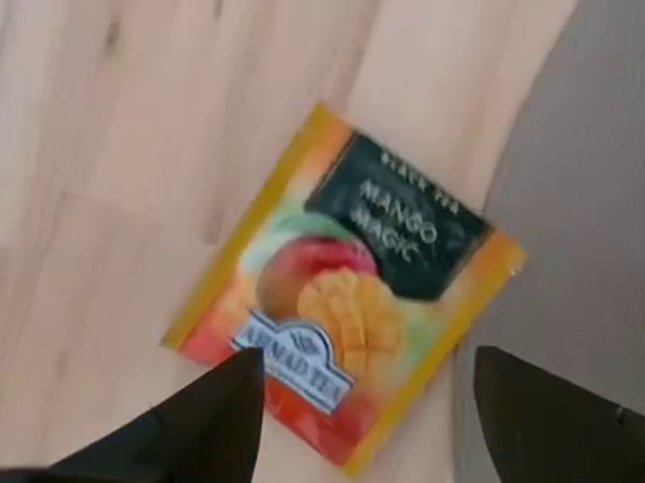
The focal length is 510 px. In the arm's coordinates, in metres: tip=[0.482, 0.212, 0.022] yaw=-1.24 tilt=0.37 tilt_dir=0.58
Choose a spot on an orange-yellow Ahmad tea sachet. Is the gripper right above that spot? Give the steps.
Orange-yellow Ahmad tea sachet: at (355, 274)
Spot straight below the gripper: (373, 359)
Offset right in the image ≈ -0.004 m
Offset up in the image ≈ 0.022 m
Image right, in the arm's axes = (cos(yaw), sin(yaw)) = (cos(-1.24), sin(-1.24)) = (0.325, -0.946)
Image up, in the arm's axes = (-sin(yaw), cos(yaw)) = (0.946, 0.325)
Move = offset right × image right + offset up × image up = -0.004 × (0.325, -0.946) + 0.022 × (0.946, 0.325) = (0.020, 0.011) m
Target = tip + move = (0.482, 0.212) + (0.020, 0.011) = (0.502, 0.223) m
Distance to move = √(0.020² + 0.011²) = 0.023 m
Lined up (within 0.02 m)? 0.023 ≥ 0.02, so no
